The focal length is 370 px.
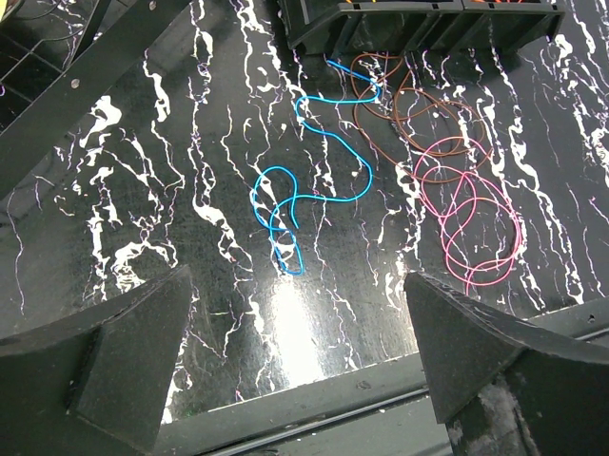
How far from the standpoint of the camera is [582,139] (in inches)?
19.50

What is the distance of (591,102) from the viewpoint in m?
0.51

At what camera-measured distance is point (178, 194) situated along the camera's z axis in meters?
0.35

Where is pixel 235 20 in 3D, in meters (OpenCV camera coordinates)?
(-0.077, -0.233, 0.405)

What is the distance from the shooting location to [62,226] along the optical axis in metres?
0.32

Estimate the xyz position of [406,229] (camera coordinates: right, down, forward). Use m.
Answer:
(0.109, -0.002, 0.402)

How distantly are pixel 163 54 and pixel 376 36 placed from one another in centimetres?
22.8

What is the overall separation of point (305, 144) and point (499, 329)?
331 mm

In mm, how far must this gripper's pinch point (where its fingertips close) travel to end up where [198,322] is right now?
216

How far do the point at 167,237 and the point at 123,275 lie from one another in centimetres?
5.0

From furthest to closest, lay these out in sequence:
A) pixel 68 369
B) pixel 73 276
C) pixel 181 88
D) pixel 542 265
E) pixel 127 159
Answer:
pixel 542 265 → pixel 181 88 → pixel 127 159 → pixel 73 276 → pixel 68 369

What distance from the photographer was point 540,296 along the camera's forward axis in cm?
42.7

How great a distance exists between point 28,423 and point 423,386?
0.38 metres

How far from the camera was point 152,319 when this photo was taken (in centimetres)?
10.6

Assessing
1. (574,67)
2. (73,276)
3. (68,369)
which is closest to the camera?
(68,369)

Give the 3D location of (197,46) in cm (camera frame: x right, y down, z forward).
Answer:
(-11.4, -19.6, 38.7)

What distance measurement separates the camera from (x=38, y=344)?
6.8cm

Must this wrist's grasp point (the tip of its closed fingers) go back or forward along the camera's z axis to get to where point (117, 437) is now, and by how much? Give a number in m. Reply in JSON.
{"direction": "back", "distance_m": 0.062}

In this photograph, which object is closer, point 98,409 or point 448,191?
point 98,409

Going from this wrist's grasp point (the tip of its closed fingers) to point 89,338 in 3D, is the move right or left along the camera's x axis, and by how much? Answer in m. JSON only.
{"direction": "left", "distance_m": 0.043}

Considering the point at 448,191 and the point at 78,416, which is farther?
the point at 448,191

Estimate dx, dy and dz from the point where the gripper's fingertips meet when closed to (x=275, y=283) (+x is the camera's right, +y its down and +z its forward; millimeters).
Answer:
(-27, 31, 207)

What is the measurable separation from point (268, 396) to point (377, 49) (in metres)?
0.40

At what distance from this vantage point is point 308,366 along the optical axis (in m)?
0.35

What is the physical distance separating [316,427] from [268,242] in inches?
7.02

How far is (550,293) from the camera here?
1.416 ft

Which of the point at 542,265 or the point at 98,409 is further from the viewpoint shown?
the point at 542,265
